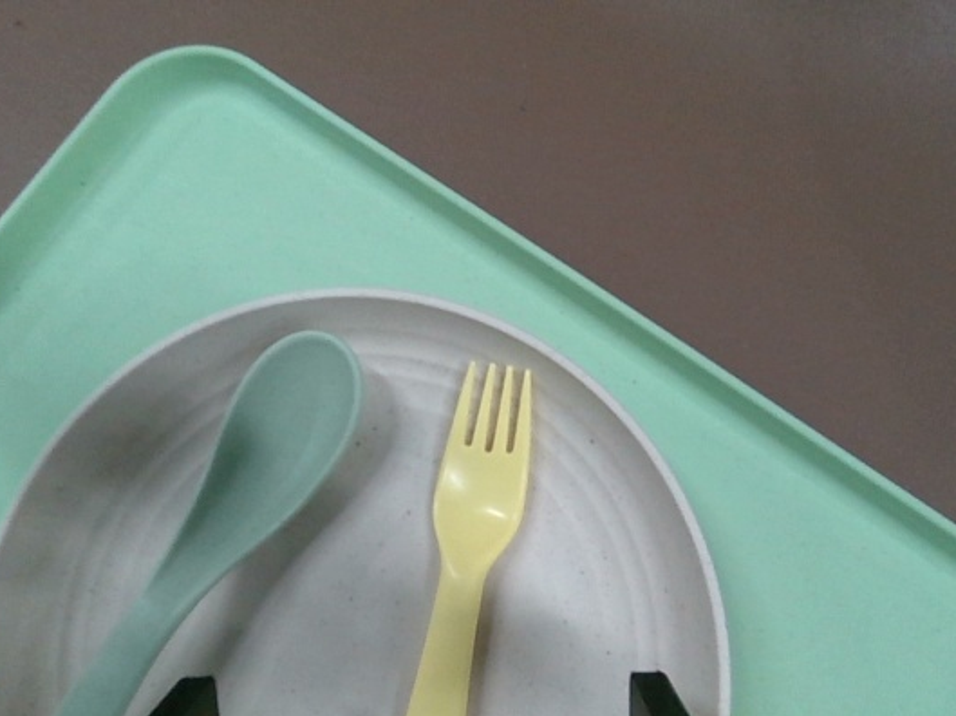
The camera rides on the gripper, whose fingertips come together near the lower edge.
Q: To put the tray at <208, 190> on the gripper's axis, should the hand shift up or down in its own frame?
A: up
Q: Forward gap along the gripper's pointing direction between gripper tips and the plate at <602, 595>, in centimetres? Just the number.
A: 3.9
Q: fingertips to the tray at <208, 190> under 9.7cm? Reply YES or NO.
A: NO
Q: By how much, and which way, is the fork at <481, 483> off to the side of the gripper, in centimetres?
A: right 1.4
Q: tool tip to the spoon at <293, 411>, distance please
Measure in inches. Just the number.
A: 3.3
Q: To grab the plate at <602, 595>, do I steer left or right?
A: right
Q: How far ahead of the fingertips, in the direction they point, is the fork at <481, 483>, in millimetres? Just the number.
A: 41
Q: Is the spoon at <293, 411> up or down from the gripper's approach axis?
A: up
